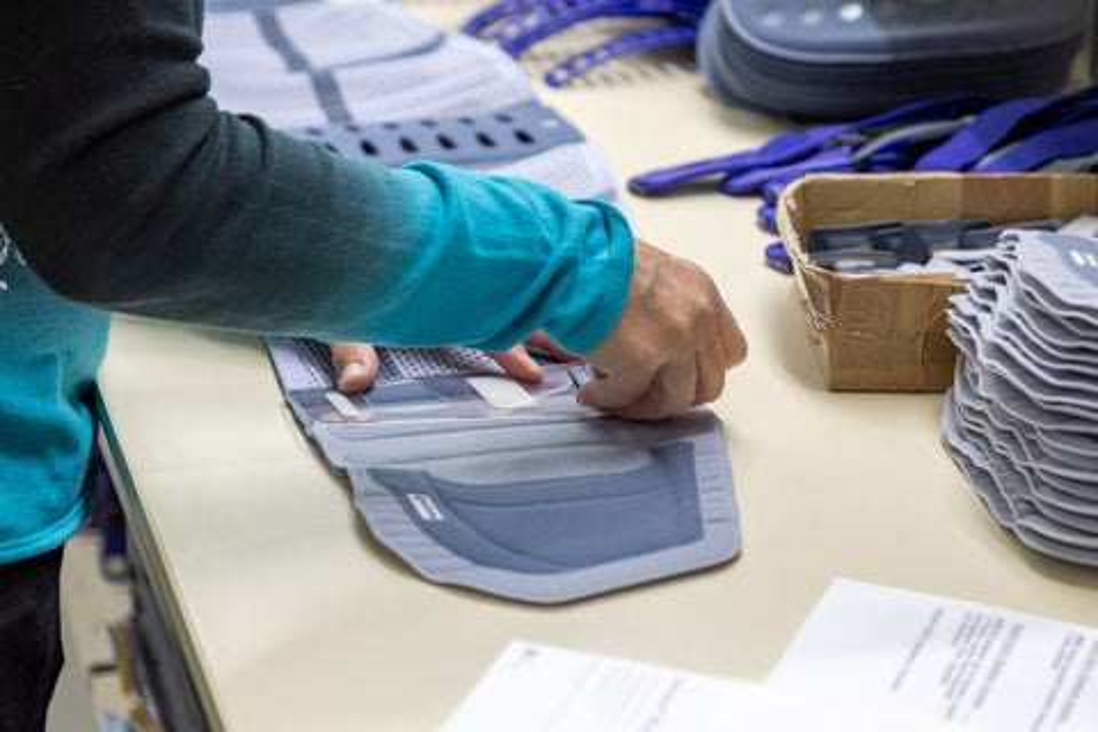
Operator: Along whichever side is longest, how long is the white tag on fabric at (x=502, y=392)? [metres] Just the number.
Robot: 0.05
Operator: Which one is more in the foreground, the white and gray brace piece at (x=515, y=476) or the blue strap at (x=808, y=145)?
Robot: white and gray brace piece
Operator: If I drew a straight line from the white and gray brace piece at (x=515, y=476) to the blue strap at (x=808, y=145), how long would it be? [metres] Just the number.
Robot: 0.52
